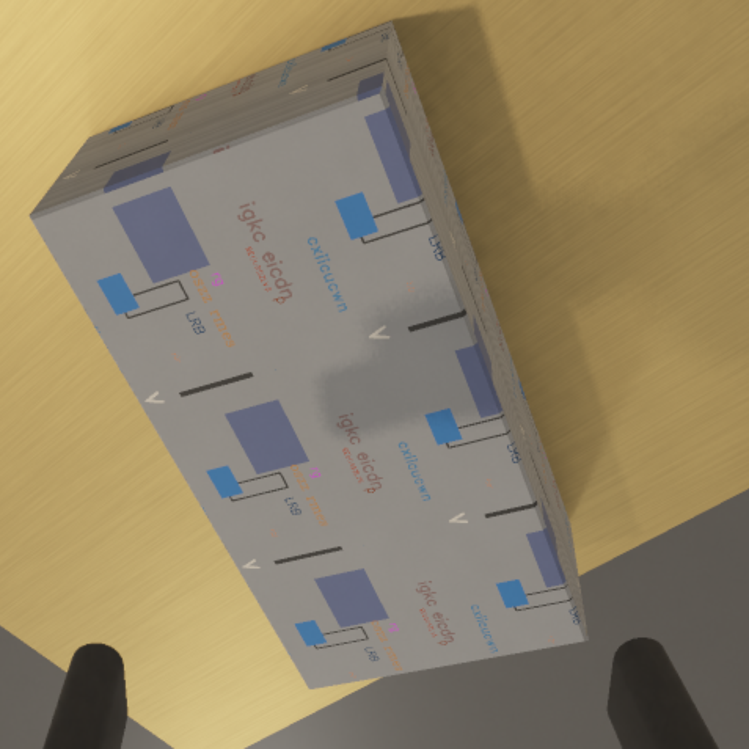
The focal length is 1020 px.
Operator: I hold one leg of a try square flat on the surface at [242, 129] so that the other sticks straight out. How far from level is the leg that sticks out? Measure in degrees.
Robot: Around 1°
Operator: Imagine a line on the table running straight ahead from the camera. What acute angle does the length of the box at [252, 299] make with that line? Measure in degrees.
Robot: Around 25°
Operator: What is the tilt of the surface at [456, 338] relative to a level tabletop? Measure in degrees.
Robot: Around 0°
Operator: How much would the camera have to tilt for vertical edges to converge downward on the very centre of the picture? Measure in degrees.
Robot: Around 34°
